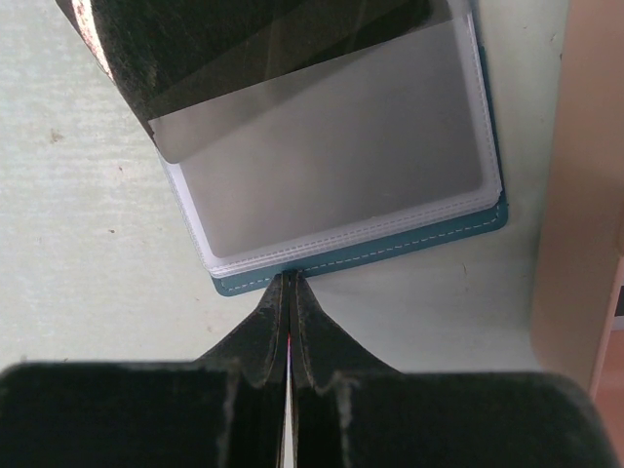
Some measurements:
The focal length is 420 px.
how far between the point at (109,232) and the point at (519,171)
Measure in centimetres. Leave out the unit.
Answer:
14.3
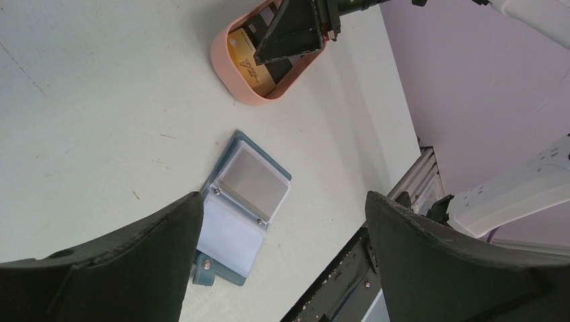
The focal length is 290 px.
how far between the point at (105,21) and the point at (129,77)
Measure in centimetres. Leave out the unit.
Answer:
5.3
